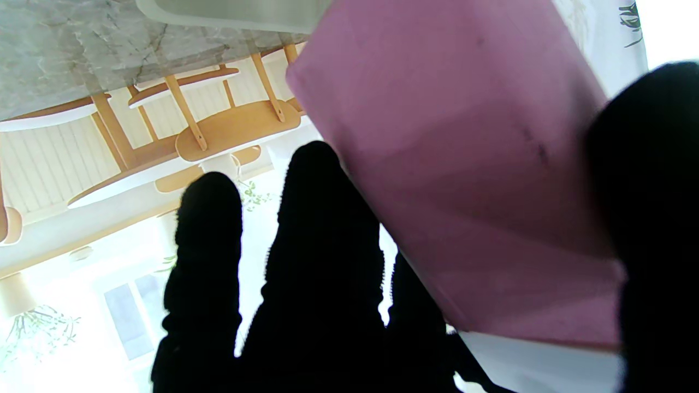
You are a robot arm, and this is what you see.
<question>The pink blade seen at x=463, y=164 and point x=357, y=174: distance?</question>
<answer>3.5 centimeters.</answer>
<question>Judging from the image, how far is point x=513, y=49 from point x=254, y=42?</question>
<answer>42.0 centimeters.</answer>
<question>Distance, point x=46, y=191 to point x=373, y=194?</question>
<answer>48.3 centimeters.</answer>
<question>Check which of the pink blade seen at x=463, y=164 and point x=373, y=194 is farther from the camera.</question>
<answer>Point x=373, y=194.</answer>
